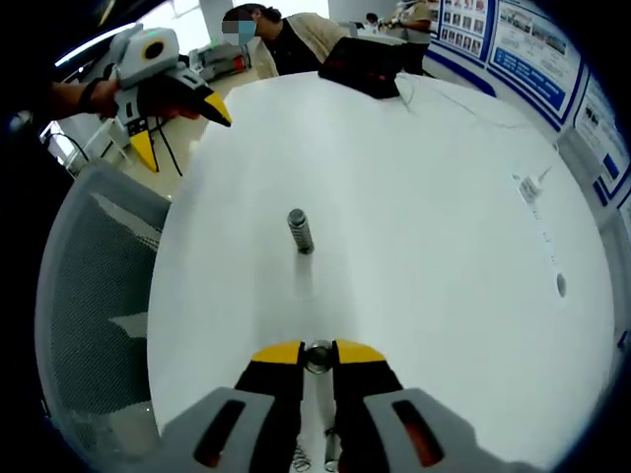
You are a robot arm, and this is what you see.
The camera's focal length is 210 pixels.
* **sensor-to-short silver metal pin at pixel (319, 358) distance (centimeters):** 10
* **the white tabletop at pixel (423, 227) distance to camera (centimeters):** 21
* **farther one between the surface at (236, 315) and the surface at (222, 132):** surface at (222, 132)
